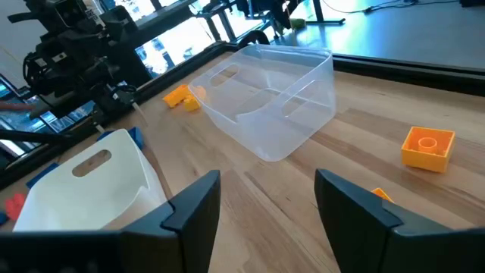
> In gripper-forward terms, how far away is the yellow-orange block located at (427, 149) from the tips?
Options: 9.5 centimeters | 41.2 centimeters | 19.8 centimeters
9.5 centimeters
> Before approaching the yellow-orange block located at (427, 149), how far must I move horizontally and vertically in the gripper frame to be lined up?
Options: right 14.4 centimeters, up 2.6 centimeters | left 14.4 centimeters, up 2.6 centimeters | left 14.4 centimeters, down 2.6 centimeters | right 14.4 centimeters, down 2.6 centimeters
right 14.4 centimeters, down 2.6 centimeters
